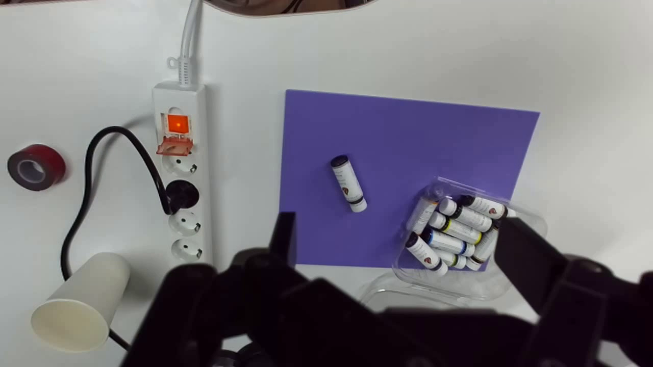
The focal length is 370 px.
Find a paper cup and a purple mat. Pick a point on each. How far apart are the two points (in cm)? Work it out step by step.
Paper cup: pixel (84, 300), depth ≈ 47.7 cm
Purple mat: pixel (387, 133), depth ≈ 48.3 cm
Offset in the image plane ≈ 44.3 cm
Depth offset = 48.3 - 47.7 = 0.6 cm
Total distance = √(offset in the image plane² + depth offset²) = √(44.3² + 0.6²) = 44.3 cm
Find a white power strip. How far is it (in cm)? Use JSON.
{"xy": [183, 174], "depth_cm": 45.3}
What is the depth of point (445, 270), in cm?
54.1
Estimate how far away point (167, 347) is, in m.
0.081
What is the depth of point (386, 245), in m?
0.563
